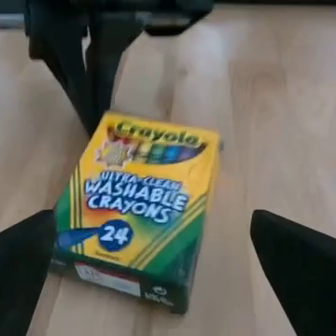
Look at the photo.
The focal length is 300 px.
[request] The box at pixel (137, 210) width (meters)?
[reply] About 0.072 m
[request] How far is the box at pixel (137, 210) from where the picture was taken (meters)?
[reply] About 0.145 m
